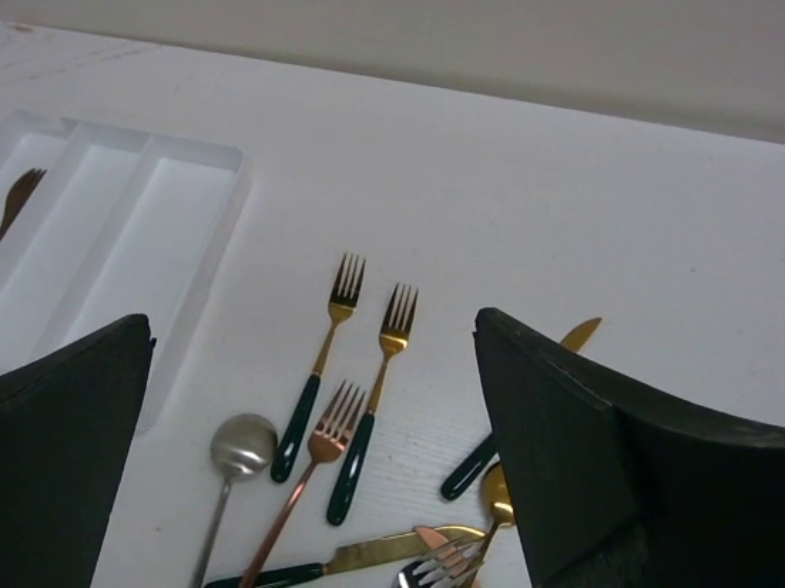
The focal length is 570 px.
Q1. By how much should the gripper move forward to bring its tips level with the knife at (x=403, y=546)? No need to be exact.
A1. 1 centimetre

Q2. If I wanted my jaws lined up with the silver spoon, how far would I slide sideways?
Options: 6 centimetres right | 6 centimetres left
A2. 6 centimetres left

Q3. How far to the left or right of where the gripper is pointing is the knife at (x=403, y=546)?
Options: 5 centimetres right | 5 centimetres left
A3. 5 centimetres right

